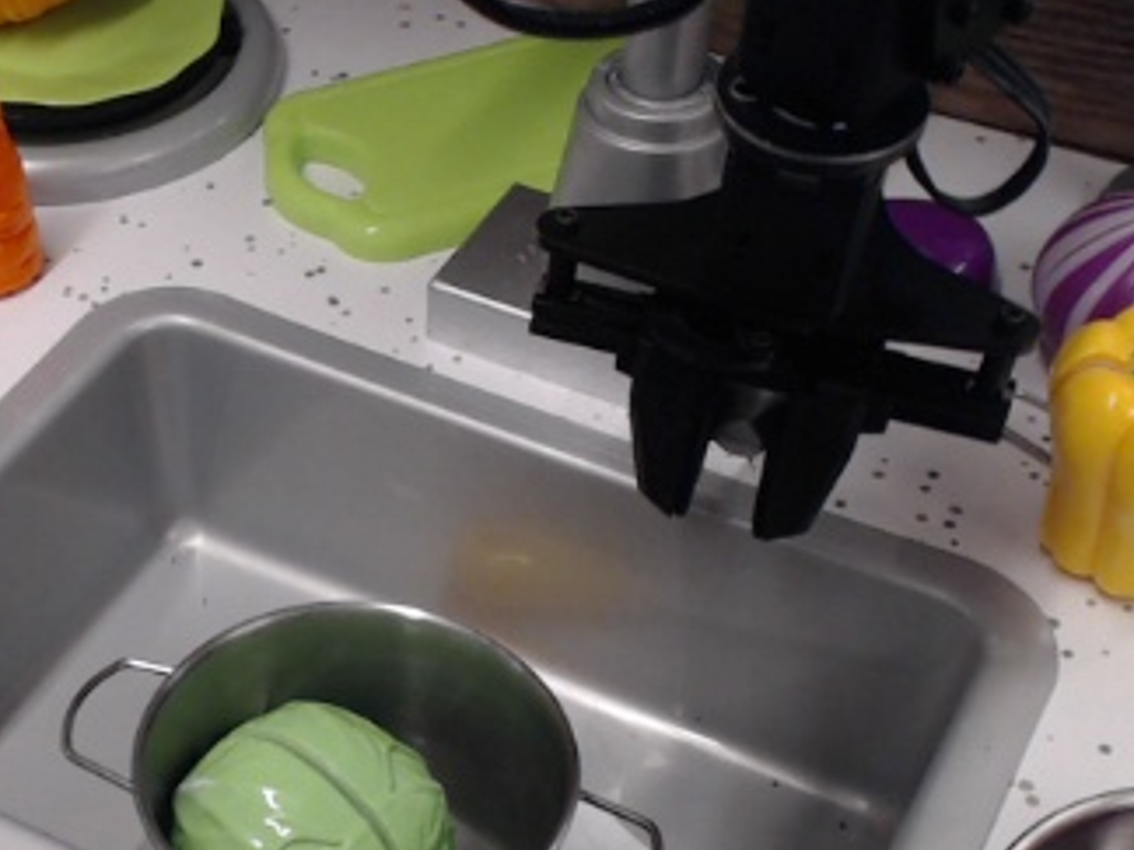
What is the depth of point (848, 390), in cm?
43.6
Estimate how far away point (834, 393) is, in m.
0.437
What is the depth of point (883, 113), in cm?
39.3
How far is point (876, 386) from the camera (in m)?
0.436
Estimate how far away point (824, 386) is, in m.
0.440
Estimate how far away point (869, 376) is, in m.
0.437
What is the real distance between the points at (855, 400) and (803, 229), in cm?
4.2
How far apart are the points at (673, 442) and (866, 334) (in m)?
0.052
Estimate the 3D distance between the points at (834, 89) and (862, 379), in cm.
7.2
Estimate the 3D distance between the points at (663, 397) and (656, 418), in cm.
0.7
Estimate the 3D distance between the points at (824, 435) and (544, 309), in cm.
6.5
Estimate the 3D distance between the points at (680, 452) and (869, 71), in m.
0.107
